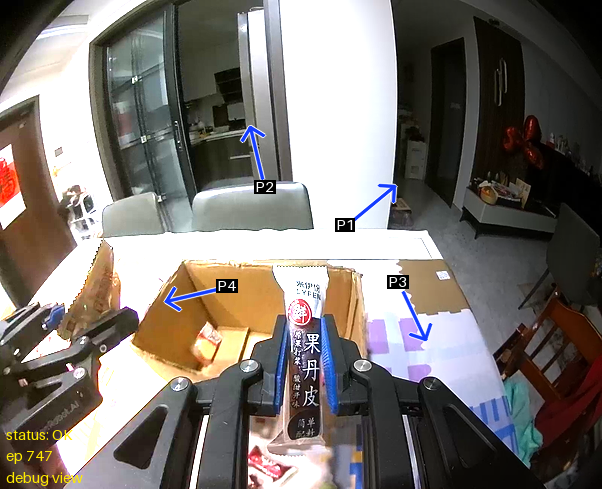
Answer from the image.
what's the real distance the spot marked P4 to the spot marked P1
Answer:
I get 3103 millimetres.
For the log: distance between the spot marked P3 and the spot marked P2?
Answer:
The distance is about 1549 millimetres.
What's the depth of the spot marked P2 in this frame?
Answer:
It's about 1354 millimetres away.
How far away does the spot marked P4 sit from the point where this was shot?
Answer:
Roughly 250 millimetres from the viewpoint.
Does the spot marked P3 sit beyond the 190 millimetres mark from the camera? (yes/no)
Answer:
Yes.
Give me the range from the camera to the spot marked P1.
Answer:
Roughly 2835 millimetres.
